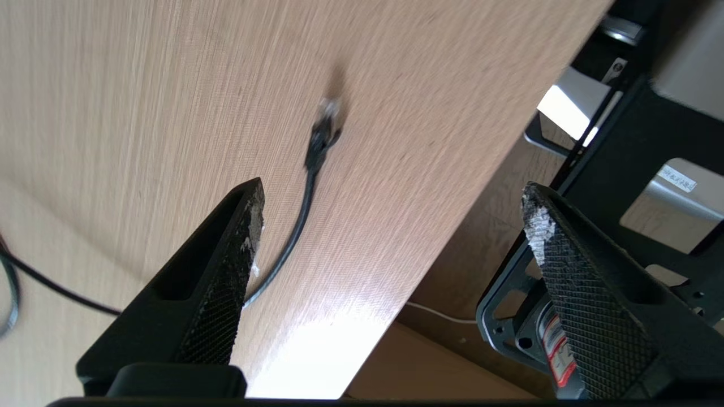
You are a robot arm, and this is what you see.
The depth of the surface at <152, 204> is 25.9 centimeters.
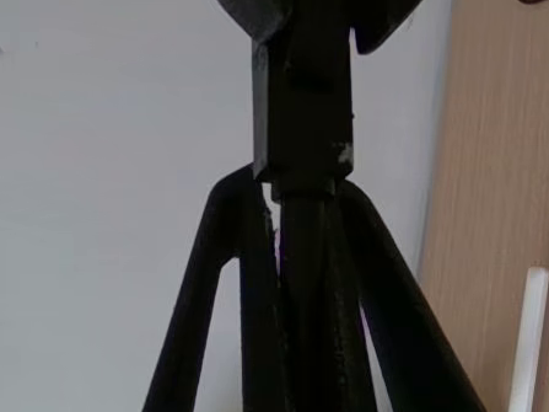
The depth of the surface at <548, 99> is 49.5 centimeters.
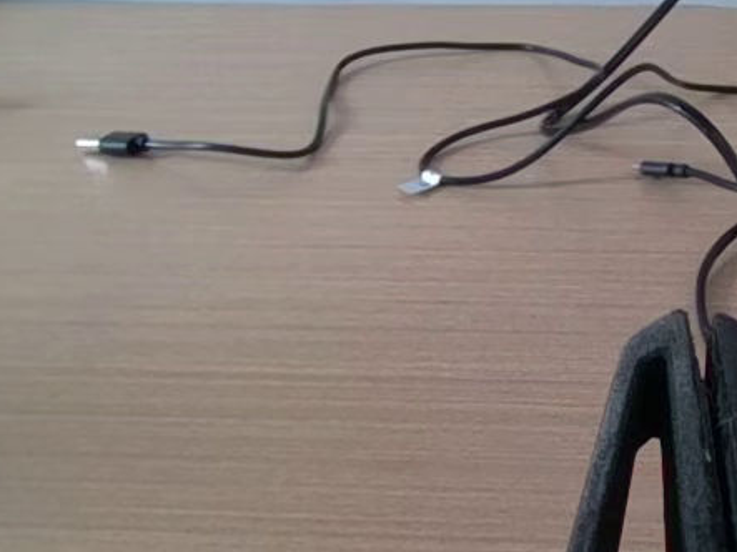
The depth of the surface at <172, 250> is 43.8 centimeters.
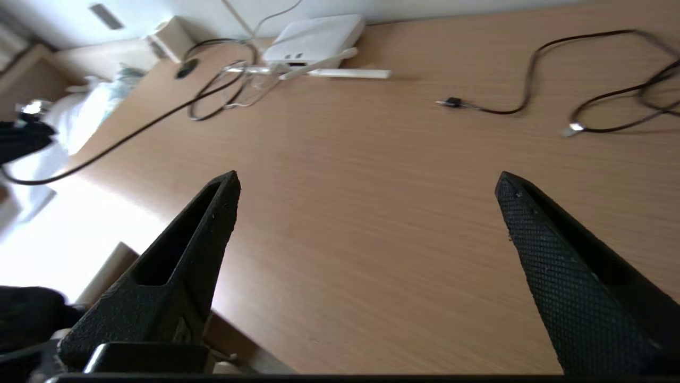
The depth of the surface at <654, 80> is 32.9 centimeters.
